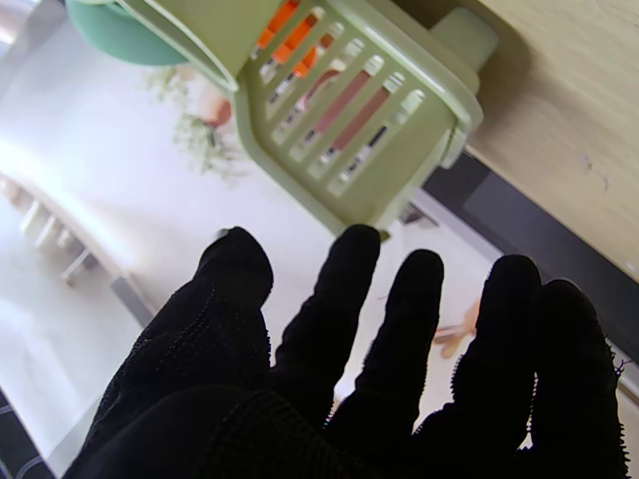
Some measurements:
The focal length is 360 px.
Operator: For this image, determine the depth of point (283, 223).
Robot: 32.8 in
Operator: Compute the depth of the rack near (360, 100) in camera coordinates.
Robot: 10.7 in
Operator: Measure how far the rack near (360, 100) and point (283, 223) are from each other.
Robot: 22.7 in
